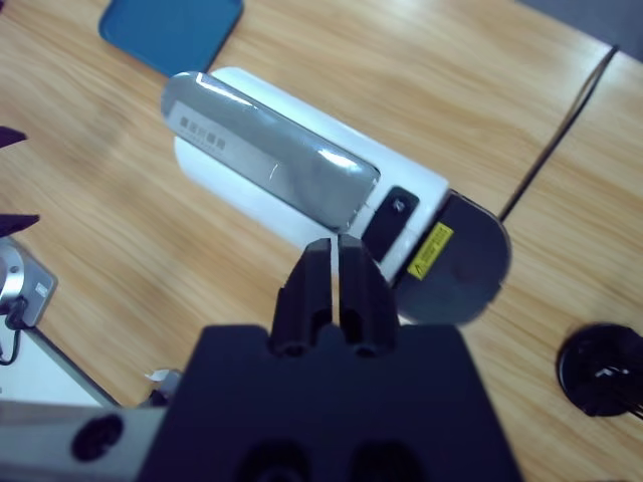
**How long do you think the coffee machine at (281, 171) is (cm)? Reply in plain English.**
My estimate is 28.4 centimeters.

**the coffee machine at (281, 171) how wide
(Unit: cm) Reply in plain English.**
About 9.1 centimeters, judging by the image.

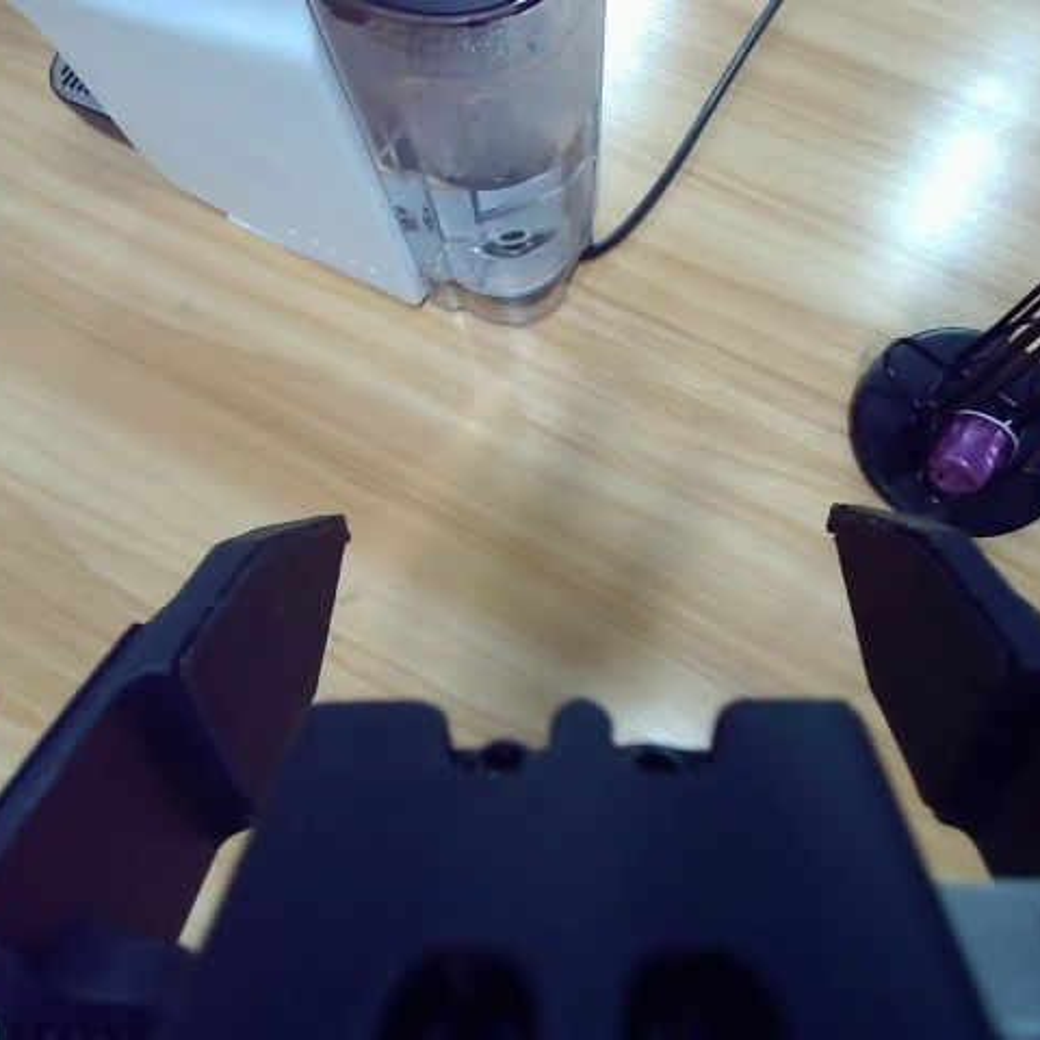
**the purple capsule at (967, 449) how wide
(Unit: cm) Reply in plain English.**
About 3.2 centimeters, judging by the image.

